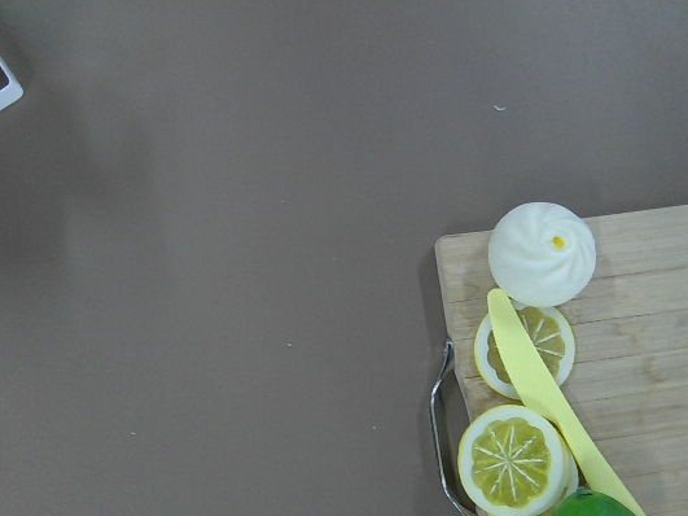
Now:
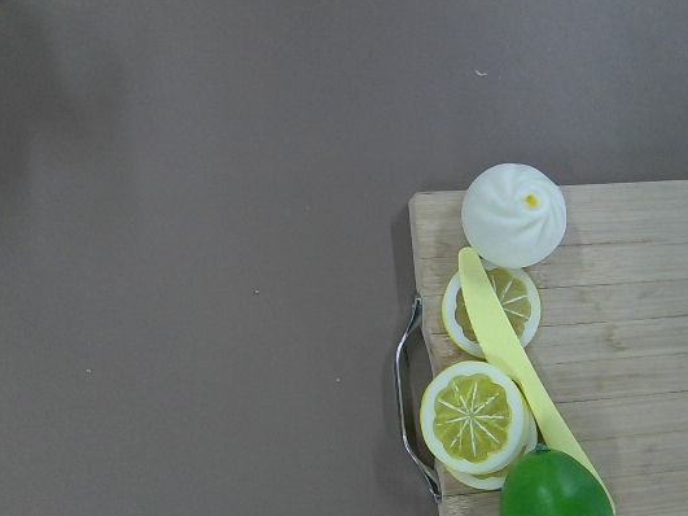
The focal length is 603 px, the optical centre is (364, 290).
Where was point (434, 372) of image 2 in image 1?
[470, 417]
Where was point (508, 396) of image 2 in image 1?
[546, 438]
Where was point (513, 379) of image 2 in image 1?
[550, 420]
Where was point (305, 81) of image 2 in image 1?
[324, 131]
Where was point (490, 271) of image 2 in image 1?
[520, 311]
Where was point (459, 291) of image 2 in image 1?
[490, 333]
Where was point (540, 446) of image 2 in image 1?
[582, 490]
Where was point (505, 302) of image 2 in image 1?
[538, 341]
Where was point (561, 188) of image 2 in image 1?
[589, 222]
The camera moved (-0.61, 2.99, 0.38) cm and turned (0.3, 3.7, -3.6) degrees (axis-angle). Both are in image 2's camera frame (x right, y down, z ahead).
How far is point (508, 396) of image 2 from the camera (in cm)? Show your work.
In image 1: (546, 438)
Lens distortion: small
With the camera's turn undone = (546, 438) rotated by (-0.3, -3.7, 3.6) degrees = (495, 449)
Disparity in y = 449 - 396 = 53 px
Pixels from centre = 449 - 290 = 159 px
Depth = (focal length * move down - pixels from centre * move ahead) / disparity = (603 * 2.99 - 159 * 0.38) / 53 = (1802.97 - 60.42) / 53 = 1742.55 / 53 = 32.9 cm
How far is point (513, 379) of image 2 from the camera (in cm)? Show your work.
In image 1: (550, 420)
Lens distortion: small
With the camera's turn undone = (550, 420) rotated by (-0.3, -3.7, 3.6) degrees = (500, 431)
Disparity in y = 431 - 379 = 52 px
Pixels from centre = 431 - 290 = 141 px
Depth = (focal length * move down - pixels from centre * move ahead) / disparity = (603 * 2.99 - 141 * 0.38) / 52 = (1802.97 - 53.58) / 52 = 1749.39 / 52 = 33.6 cm
